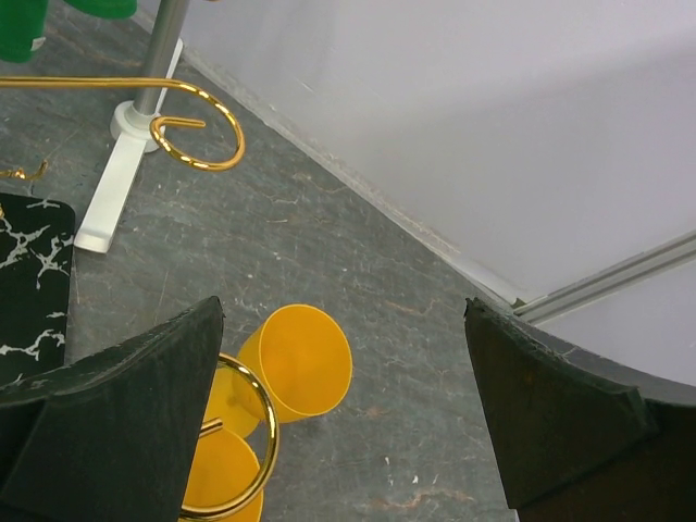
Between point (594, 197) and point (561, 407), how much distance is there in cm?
65.8

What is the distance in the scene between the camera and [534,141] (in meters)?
0.596

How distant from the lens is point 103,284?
0.420 metres

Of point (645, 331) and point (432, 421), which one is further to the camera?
point (645, 331)

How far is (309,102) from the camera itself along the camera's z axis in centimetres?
63.2

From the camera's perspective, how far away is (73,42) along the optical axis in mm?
531

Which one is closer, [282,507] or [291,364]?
[291,364]

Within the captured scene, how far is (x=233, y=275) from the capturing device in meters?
0.508

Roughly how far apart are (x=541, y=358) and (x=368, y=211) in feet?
2.067

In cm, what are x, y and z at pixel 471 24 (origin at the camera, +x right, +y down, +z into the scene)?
(14.9, -28.7, 50.8)

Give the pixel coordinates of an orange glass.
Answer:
(296, 364)

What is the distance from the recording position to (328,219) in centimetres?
65.1

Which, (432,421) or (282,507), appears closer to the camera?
(282,507)

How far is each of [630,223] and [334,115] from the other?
489 mm

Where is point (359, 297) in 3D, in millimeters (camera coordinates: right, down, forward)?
(17, 50, 611)

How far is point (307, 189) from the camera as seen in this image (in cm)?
65.2

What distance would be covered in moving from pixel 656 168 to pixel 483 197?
0.769 feet

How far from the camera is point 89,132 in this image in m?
0.487
